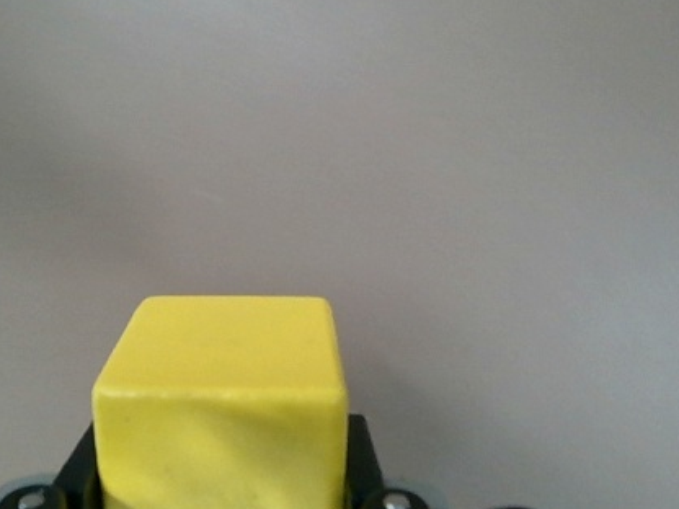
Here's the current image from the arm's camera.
- pixel 330,331 ↔ the yellow block at 221,447 distance: 1.6 inches
- deeper object, the yellow block at 221,447 vs pixel 330,331: pixel 330,331
- depth separation pixel 204,384 to pixel 275,97: 6.3 inches
